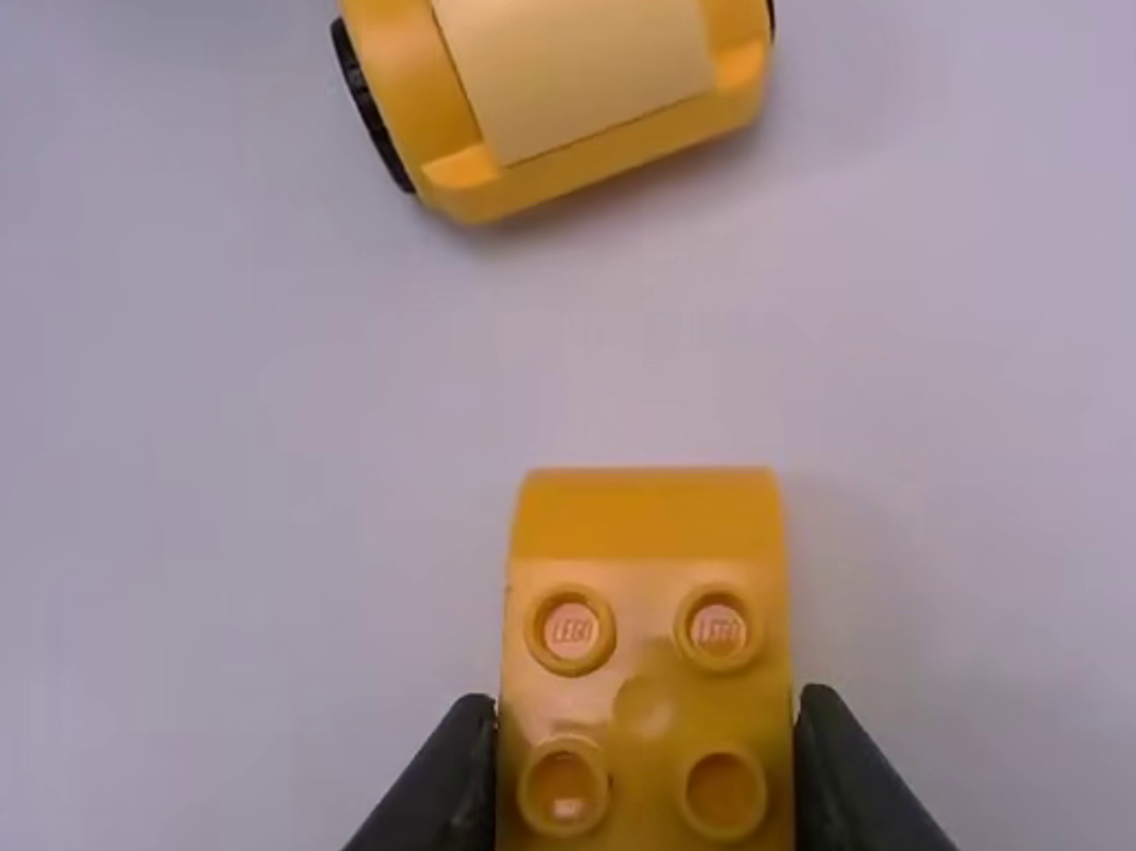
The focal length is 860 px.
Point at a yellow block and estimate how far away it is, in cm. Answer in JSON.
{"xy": [645, 755], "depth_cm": 9.1}
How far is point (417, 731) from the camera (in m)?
0.11
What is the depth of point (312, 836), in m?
0.11
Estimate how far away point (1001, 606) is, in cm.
11.3
